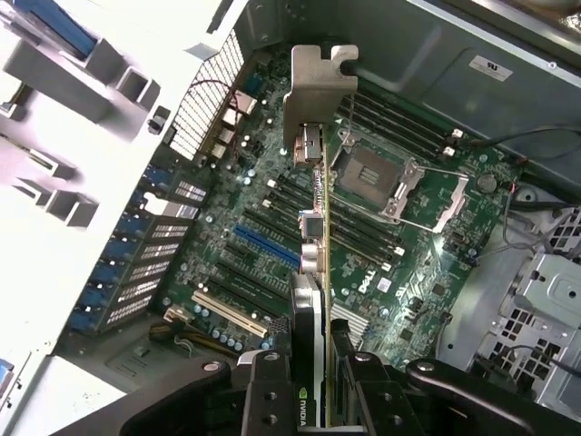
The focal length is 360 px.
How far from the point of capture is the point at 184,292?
0.384 meters

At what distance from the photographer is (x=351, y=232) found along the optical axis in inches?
14.93

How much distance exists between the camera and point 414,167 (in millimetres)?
376

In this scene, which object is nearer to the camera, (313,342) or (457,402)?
(457,402)

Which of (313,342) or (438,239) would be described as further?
(438,239)

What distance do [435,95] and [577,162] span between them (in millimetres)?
145

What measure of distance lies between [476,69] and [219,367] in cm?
30.0

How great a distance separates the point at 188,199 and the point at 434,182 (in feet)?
0.833

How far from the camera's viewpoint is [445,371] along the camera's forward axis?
0.321ft

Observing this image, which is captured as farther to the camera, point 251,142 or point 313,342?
point 251,142

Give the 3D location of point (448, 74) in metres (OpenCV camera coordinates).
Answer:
(0.138, -0.130, 0.310)

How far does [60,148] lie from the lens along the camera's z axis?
408mm

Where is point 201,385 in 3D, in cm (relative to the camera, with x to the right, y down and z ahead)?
(-2.3, 4.2, 9.1)

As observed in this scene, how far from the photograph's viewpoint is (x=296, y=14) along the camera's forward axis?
1.077ft

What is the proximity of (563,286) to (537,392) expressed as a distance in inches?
3.72

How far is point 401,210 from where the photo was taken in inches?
14.43

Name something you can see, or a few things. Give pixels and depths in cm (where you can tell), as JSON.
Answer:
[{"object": "graphics card", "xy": [315, 259], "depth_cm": 15.6}, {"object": "motherboard", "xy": [427, 228]}]

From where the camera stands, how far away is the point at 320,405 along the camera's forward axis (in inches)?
5.16
